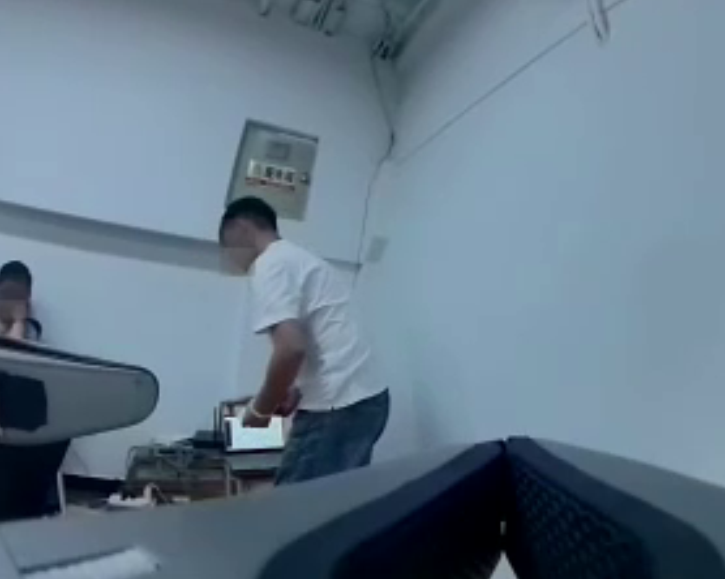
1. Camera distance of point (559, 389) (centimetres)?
99 cm.
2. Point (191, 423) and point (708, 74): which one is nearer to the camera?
Point (708, 74).
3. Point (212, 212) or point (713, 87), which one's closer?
Point (713, 87).
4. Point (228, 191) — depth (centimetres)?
240 cm.
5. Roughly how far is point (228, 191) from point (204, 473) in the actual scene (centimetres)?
152 cm.
